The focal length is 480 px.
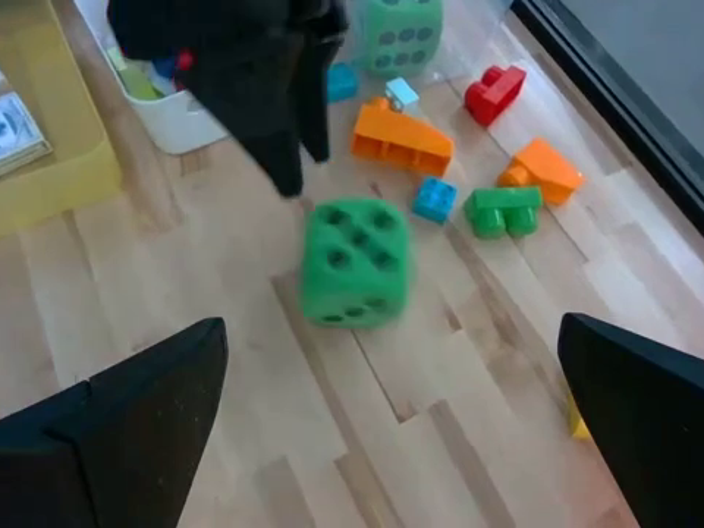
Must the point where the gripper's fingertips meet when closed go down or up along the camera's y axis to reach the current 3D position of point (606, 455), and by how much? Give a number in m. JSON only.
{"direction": "down", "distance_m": 0.020}

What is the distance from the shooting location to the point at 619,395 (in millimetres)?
86

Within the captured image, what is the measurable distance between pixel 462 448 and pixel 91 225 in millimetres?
364

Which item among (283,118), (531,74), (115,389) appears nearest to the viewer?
(115,389)

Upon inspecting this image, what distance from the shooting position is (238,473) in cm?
35.0

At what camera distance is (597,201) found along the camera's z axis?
473mm

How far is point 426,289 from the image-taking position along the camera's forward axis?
420 millimetres

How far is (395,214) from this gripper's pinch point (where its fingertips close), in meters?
0.247

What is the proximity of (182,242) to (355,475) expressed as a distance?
24.1 centimetres

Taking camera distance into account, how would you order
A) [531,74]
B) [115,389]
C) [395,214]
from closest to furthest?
[115,389]
[395,214]
[531,74]

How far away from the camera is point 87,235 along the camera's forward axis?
41.6 cm

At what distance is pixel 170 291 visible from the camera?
40.2 centimetres

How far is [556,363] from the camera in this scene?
15.84 inches

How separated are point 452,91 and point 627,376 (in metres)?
0.485

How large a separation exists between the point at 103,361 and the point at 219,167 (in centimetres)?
19.8

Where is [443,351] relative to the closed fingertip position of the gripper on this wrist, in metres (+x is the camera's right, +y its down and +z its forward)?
(0.064, 0.055, 0.290)

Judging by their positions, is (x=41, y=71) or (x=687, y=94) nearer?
(x=41, y=71)

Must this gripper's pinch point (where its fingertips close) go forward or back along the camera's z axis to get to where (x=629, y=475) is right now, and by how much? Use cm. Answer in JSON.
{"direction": "back", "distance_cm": 2.4}

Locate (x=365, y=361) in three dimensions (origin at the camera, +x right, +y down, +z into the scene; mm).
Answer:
(11, 79, 391)

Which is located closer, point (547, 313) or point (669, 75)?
point (547, 313)

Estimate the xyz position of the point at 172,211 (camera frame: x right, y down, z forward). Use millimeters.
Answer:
(-162, -47, 432)

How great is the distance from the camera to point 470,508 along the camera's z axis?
0.352 metres

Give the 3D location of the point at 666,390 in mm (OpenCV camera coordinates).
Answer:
(50, 20, 75)

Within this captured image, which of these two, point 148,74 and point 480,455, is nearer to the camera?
point 480,455

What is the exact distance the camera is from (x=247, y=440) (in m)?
0.360

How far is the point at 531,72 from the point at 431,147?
193mm

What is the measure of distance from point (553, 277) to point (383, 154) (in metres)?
0.198
